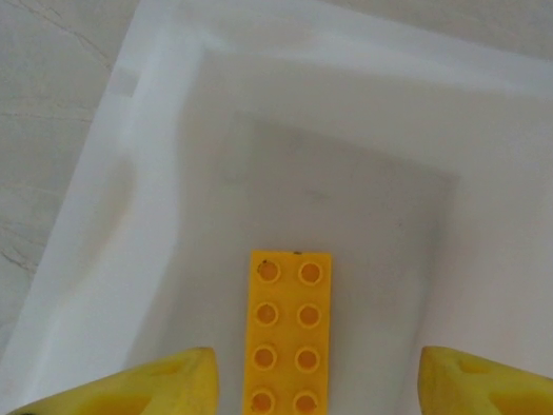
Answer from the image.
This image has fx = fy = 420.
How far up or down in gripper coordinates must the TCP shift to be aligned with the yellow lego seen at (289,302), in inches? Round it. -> Down: 1 inch
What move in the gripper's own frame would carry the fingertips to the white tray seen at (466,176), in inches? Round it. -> Right: 2 inches, up: 0 inches, forward: 4 inches
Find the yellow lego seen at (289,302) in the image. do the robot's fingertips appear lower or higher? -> Lower
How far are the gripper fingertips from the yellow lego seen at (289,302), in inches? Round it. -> 3 inches
